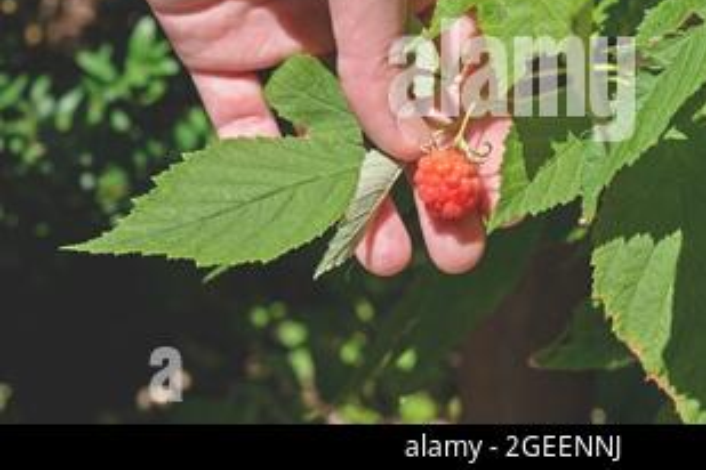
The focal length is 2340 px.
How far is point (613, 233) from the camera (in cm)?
56.8
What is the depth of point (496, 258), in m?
0.700
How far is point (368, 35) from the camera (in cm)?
61.0
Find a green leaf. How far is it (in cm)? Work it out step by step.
Pixel: (238, 201)
Opposite edges: (74, 249), (359, 165)
Apparent span = sqrt((359 - 74)^2 + (249 - 165)^2) = 297 px
Physical span ≈ 7.7 cm
Depth = focal length * physical span / apparent span = 2340 * 7.7 / 297 = 60.7 cm
